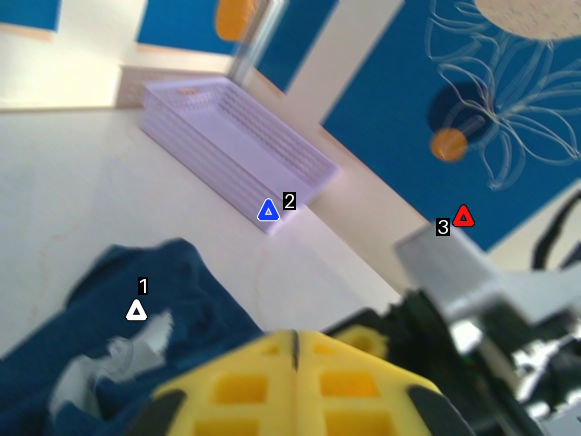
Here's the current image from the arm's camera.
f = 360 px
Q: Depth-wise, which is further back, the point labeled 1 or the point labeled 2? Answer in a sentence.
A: The point labeled 2 is the farther one.
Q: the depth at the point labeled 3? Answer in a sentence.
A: I'd say 67 cm.
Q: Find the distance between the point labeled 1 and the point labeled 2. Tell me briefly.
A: Somewhere around 27 cm.
